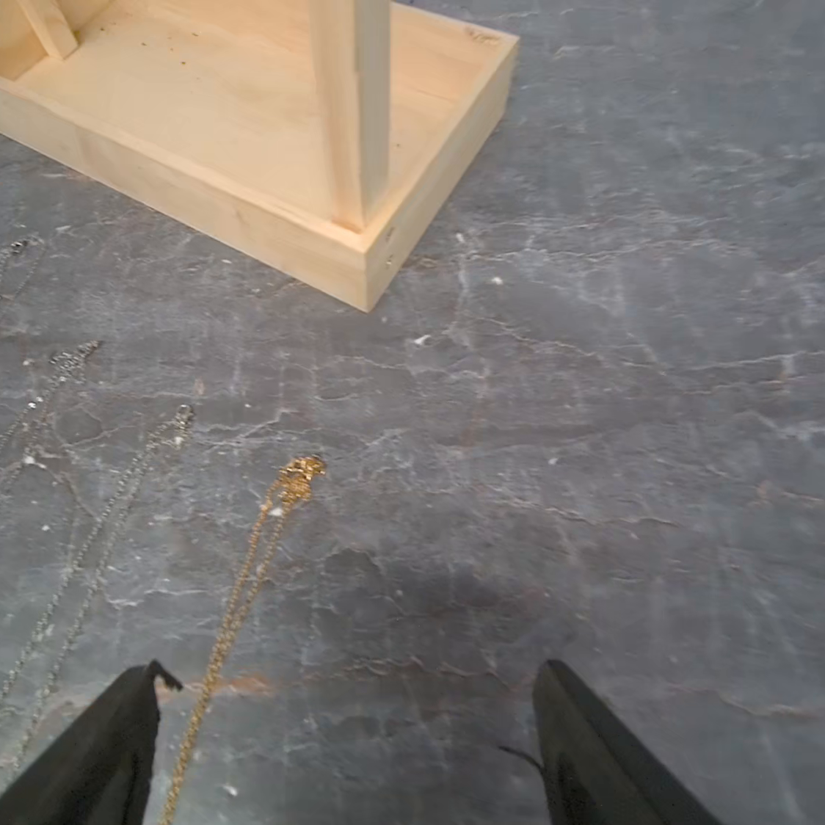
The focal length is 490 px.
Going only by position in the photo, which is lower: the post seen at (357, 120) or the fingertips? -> In the photo, the fingertips appear lower than the post seen at (357, 120).
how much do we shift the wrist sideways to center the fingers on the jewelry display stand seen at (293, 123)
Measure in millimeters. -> 32 millimeters left, more or less.
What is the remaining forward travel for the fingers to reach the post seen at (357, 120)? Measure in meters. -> Roughly 0.136 meters ahead of the tips.
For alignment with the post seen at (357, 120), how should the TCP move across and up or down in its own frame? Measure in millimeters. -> It's 3 millimeters right and 100 millimeters up in the gripper's frame.
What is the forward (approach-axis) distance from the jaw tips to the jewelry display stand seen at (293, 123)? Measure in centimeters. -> The jewelry display stand seen at (293, 123): 27.1 centimeters.
